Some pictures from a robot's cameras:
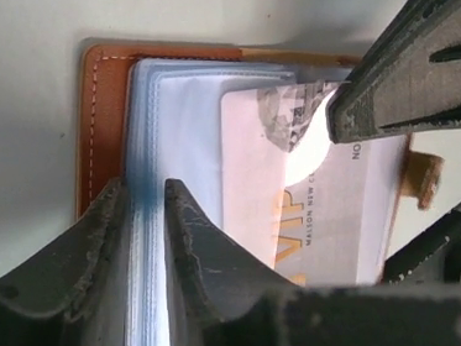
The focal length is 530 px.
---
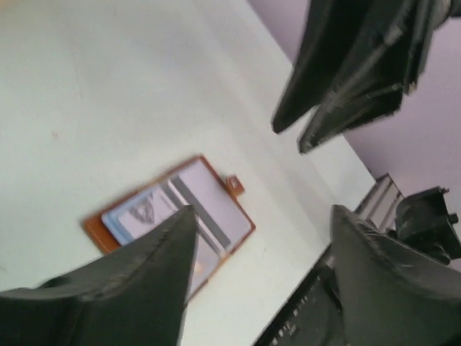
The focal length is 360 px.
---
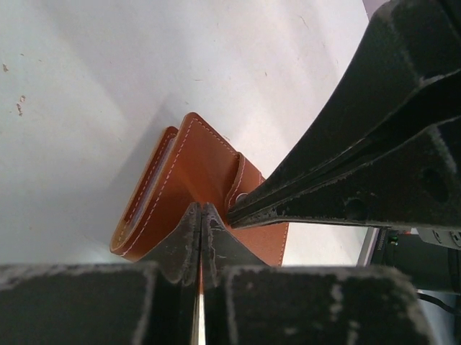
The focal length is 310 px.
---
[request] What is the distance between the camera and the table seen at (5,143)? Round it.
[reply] The picture puts the table seen at (5,143) at a depth of 4 in.
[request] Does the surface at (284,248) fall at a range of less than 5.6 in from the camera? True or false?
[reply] false
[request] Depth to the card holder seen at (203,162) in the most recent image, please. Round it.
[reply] The camera depth at the card holder seen at (203,162) in the most recent image is 6 in.
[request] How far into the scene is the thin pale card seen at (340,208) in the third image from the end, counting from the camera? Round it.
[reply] From where the picture was taken, the thin pale card seen at (340,208) in the third image from the end is about 9 in away.
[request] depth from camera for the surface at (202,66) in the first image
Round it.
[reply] Relative to the camera, the surface at (202,66) in the first image sits at a depth of 6 in.
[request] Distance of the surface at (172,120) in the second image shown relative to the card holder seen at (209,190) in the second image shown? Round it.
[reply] The 3D distance between the card holder seen at (209,190) in the second image shown and the surface at (172,120) in the second image shown comes to 4 in.
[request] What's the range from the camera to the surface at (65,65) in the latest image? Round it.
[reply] Seen from the camera, the surface at (65,65) in the latest image lies at a depth of 5 in.
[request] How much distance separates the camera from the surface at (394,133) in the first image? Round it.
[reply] The distance from the camera to the surface at (394,133) in the first image is 7 in.
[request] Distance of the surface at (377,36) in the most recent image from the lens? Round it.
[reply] From where the picture was taken, the surface at (377,36) in the most recent image is about 3 in away.
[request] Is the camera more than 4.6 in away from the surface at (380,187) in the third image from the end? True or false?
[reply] true
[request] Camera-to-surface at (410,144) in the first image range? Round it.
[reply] In camera coordinates, the surface at (410,144) in the first image has a depth of 10 in.
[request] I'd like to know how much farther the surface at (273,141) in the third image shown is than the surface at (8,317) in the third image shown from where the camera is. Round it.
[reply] The depth offset of the surface at (273,141) in the third image shown relative to the surface at (8,317) in the third image shown is 8 in.
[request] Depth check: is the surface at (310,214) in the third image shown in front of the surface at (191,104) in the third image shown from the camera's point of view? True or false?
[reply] true
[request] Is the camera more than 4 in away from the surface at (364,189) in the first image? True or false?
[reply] true
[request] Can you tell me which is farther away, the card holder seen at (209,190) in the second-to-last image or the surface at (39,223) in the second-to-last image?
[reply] Checking the card holder seen at (209,190) in the second-to-last image against the surface at (39,223) in the second-to-last image, the farther from the camera turns out to be the card holder seen at (209,190) in the second-to-last image.
